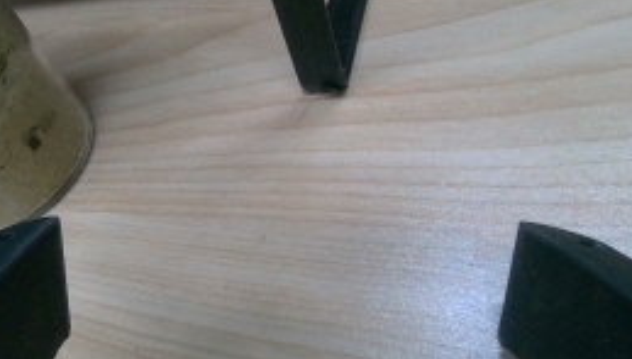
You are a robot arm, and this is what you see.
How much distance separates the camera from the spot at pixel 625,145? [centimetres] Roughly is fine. about 11 cm
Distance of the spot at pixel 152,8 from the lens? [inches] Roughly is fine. about 7 in
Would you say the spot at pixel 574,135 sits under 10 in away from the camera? yes
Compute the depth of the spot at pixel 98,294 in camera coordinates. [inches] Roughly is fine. about 4 in
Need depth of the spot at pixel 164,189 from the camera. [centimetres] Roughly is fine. about 13 cm
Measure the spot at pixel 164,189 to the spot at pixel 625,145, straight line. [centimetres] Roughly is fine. about 10 cm
